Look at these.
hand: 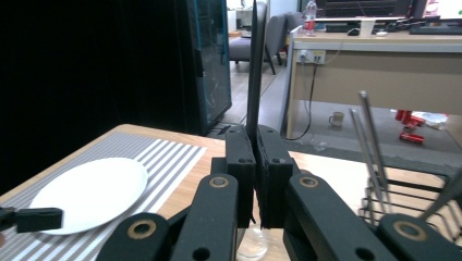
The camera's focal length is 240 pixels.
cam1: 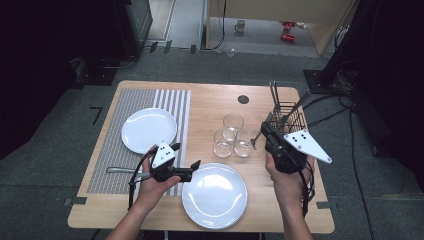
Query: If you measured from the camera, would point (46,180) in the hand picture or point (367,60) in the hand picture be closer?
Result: point (46,180) in the hand picture
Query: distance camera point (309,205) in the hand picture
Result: roughly 0.06m
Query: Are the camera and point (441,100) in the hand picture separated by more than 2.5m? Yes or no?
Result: no
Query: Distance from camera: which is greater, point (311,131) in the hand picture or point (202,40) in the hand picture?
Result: point (311,131) in the hand picture
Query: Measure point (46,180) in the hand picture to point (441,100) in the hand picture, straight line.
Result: roughly 1.84m
